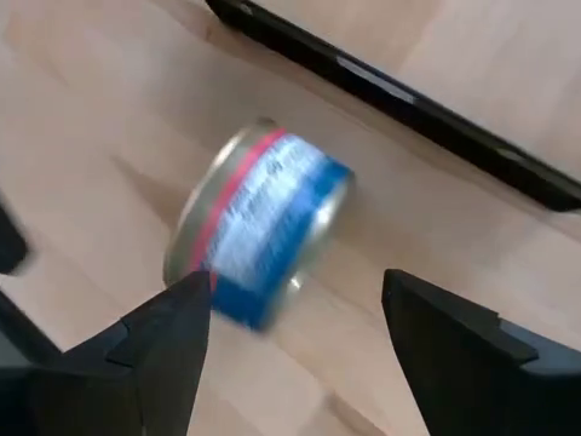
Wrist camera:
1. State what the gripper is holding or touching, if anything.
The gripper doesn't appear to be holding anything.
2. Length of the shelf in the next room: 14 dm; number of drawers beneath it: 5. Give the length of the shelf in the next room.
The shelf in the next room is 14 dm long.
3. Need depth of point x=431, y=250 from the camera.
Approx. 8 inches
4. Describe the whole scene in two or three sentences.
A short metal can with a blue, white and red label lies on its side on a light wooden surface. Two dark gripper fingers reach in from the bottom of the view, and a long black bar-like object runs diagonally across the upper right. The picture is somewhat blurry.
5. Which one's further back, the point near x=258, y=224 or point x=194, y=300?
The point near x=258, y=224
